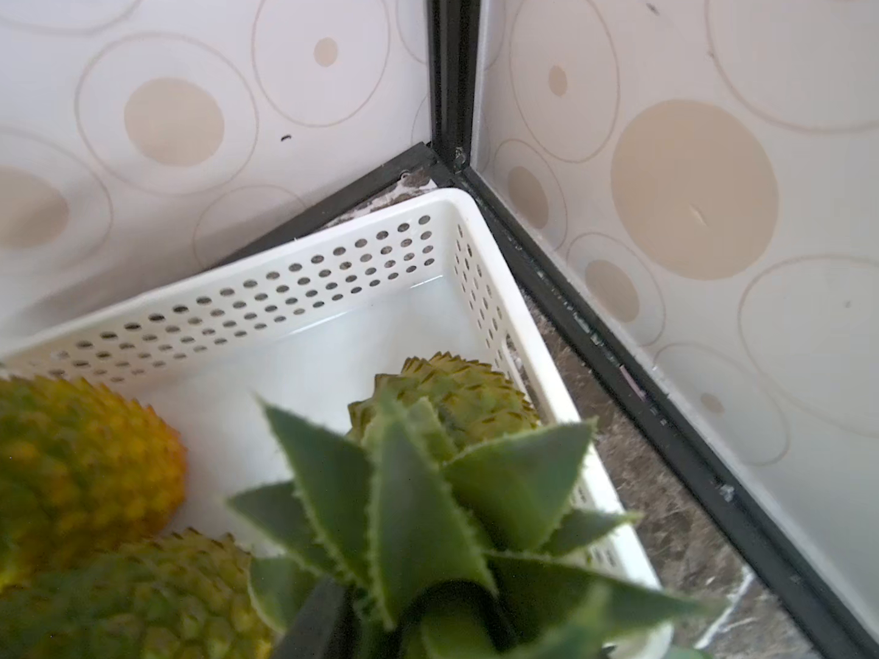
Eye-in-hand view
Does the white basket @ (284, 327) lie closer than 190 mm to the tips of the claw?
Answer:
No
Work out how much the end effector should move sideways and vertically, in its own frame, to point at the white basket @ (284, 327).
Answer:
Left 118 mm, down 38 mm
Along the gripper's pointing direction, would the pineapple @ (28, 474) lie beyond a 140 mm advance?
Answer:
No
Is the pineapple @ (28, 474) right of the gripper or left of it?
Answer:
Left
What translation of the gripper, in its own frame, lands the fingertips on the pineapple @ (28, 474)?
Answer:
Left 179 mm, down 38 mm, forward 72 mm
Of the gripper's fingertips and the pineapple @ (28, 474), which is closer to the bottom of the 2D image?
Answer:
The gripper's fingertips
